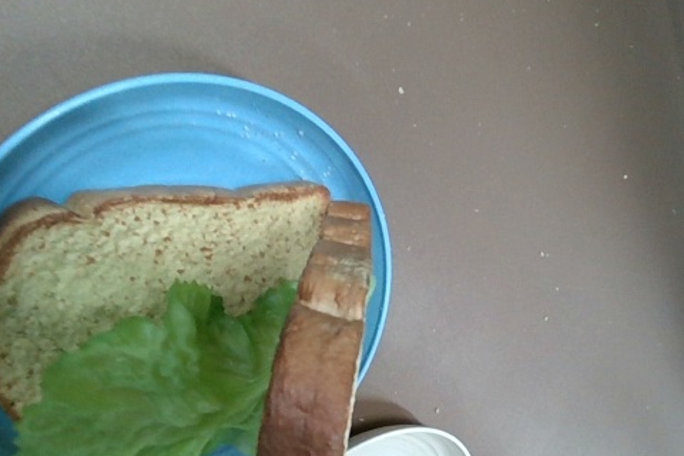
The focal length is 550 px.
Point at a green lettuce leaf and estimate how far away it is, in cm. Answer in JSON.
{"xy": [151, 395], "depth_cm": 19.0}
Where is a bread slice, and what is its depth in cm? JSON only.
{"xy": [69, 270], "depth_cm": 19.7}
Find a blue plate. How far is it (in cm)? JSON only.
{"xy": [195, 128], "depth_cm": 22.0}
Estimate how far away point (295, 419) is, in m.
0.11
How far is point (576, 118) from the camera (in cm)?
35.9
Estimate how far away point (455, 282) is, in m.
0.35
